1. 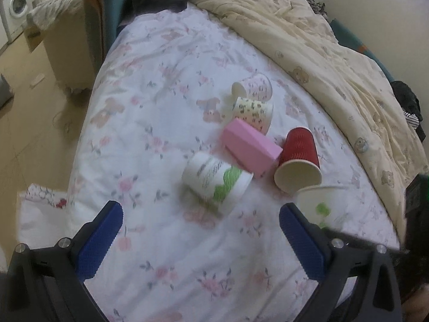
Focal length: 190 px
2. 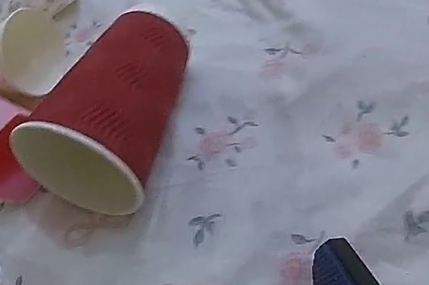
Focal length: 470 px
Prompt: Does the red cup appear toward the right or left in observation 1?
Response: right

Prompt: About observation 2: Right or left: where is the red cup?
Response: left

